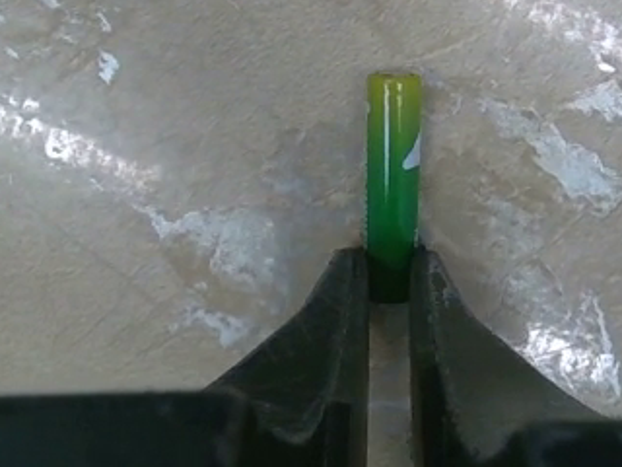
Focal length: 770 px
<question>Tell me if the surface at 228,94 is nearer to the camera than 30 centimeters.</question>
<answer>yes</answer>
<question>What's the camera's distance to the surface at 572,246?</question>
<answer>about 14.8 centimeters</answer>
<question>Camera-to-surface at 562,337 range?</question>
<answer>about 15.4 centimeters</answer>
